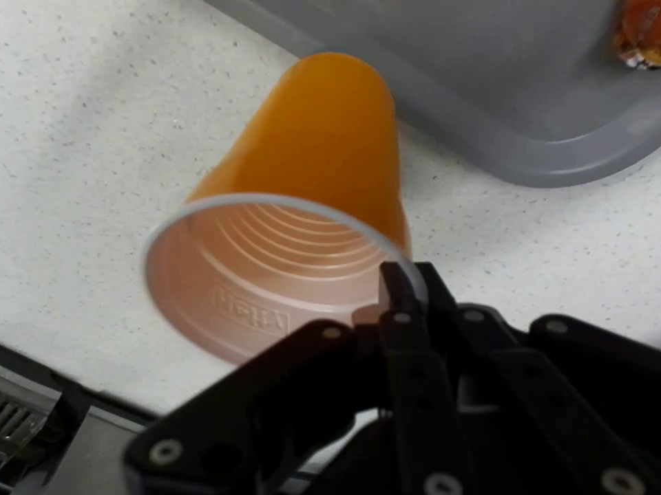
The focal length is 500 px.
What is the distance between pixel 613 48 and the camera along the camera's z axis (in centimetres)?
23.8

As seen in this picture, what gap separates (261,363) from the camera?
10.7cm

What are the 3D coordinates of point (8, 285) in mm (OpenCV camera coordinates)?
(-262, 31, 404)

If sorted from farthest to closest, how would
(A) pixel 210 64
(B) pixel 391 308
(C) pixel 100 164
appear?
(C) pixel 100 164 → (A) pixel 210 64 → (B) pixel 391 308

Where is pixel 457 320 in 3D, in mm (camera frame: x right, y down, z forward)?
(31, 18, 125)

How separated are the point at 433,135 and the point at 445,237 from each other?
9.3cm

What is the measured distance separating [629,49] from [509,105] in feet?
0.190

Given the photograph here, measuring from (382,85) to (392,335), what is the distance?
0.478 feet

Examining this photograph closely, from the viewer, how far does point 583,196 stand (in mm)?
304

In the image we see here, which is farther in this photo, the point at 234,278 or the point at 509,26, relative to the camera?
the point at 509,26

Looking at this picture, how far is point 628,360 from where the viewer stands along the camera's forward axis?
10.8cm

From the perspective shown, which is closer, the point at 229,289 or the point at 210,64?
the point at 229,289

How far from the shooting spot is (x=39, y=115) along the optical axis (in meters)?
0.287

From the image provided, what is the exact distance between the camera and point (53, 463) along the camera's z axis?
0.529 meters

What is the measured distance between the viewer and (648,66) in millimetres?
221

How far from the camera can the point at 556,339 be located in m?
0.117

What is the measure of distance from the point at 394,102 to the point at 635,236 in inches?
7.43

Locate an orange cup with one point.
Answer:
(330, 130)
